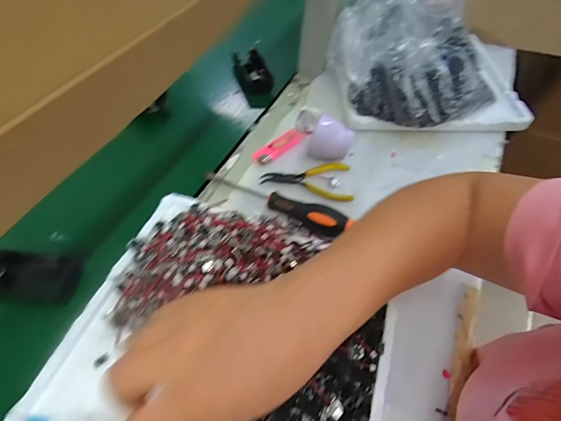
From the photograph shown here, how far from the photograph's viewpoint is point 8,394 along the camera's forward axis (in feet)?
1.444

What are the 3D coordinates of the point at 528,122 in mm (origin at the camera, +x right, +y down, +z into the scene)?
(372, -131, 514)

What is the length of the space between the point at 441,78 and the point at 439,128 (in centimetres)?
7.1

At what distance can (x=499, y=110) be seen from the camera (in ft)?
1.715

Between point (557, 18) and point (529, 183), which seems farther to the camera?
point (557, 18)

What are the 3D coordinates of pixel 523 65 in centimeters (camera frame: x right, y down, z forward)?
(51.8, -31.0, 73.3)

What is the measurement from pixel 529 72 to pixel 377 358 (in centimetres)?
78.0

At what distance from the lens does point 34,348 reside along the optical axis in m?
0.485

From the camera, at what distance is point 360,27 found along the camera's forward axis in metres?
0.488

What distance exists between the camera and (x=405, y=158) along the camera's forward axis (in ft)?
1.582

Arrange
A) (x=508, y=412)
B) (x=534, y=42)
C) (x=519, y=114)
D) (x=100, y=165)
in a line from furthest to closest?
1. (x=534, y=42)
2. (x=100, y=165)
3. (x=519, y=114)
4. (x=508, y=412)

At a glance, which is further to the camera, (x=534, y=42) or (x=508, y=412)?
(x=534, y=42)

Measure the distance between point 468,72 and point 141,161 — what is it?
54.0cm

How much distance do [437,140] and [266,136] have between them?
0.829 ft

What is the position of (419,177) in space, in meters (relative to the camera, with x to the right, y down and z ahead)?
(0.192, -0.046, 0.475)

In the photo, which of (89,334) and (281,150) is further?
(281,150)

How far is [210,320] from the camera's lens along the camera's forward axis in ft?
0.623

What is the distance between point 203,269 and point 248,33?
0.812 meters

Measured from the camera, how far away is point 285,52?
3.042ft

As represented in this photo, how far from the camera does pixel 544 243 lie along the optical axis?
235 mm

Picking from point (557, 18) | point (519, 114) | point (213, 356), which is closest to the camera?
point (213, 356)

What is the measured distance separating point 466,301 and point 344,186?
7.40 inches

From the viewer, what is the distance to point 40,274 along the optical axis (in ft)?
1.219
